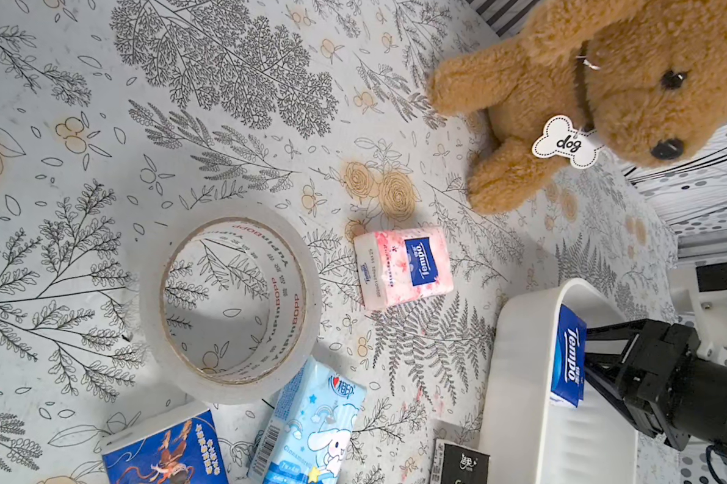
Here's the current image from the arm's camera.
estimated width of the tape roll ... 0.094 meters
